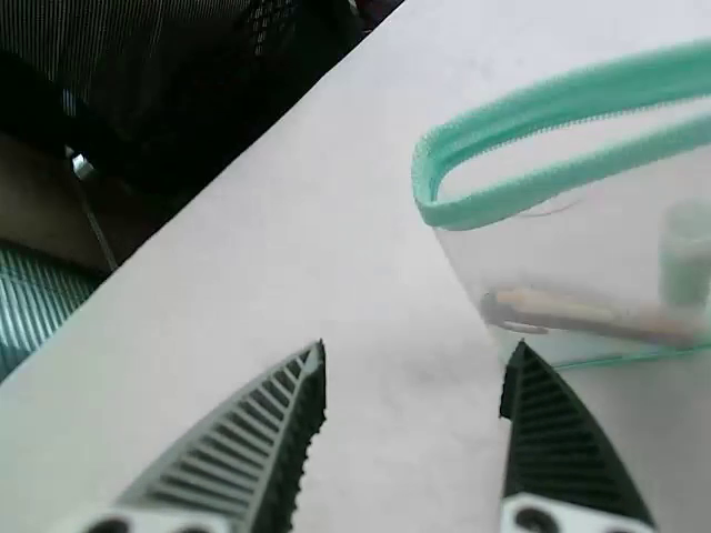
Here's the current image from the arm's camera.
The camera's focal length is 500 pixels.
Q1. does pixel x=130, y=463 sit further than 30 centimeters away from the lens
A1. yes

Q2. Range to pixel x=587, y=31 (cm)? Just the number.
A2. 40.4

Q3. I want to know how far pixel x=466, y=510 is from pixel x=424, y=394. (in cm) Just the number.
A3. 7.2

